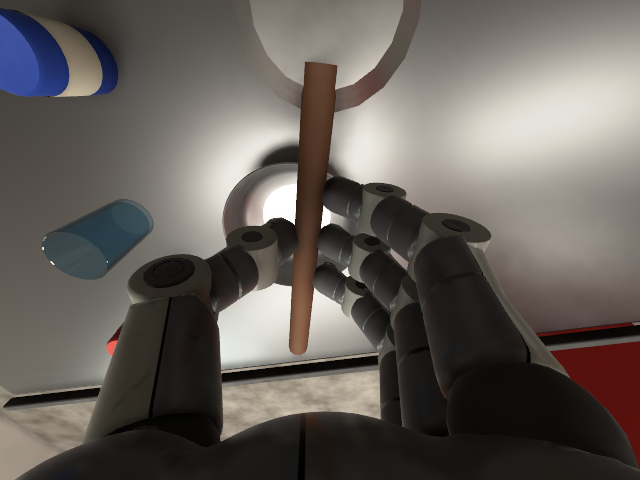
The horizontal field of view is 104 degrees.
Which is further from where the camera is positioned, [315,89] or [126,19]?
[126,19]

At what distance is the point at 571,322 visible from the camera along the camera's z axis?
488mm

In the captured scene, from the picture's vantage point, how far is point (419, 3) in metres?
0.10

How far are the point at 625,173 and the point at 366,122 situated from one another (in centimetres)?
36.0

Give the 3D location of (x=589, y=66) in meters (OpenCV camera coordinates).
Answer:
(0.297, -0.191, 0.276)

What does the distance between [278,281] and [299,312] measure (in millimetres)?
190

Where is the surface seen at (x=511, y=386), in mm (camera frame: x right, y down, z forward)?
(31, 24, 41)

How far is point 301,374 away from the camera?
0.54 meters

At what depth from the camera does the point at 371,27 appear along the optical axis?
0.10 m

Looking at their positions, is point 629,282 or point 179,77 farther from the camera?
point 629,282

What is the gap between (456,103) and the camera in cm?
29.4

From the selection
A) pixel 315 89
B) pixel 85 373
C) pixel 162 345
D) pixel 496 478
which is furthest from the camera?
pixel 85 373

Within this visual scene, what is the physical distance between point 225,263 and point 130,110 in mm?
310

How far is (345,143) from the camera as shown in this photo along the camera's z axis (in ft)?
1.04

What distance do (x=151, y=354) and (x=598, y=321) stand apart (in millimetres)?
732

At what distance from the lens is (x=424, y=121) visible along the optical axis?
0.997ft

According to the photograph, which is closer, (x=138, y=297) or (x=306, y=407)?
(x=138, y=297)

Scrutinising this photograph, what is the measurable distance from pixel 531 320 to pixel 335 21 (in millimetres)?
608

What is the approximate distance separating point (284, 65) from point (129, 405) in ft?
0.42

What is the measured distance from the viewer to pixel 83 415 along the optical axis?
2395 millimetres

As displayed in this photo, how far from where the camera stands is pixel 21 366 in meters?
0.56

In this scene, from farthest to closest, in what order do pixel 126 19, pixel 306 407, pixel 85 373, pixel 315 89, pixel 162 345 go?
pixel 306 407, pixel 85 373, pixel 126 19, pixel 315 89, pixel 162 345

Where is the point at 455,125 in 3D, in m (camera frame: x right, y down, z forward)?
(0.166, -0.140, 0.306)
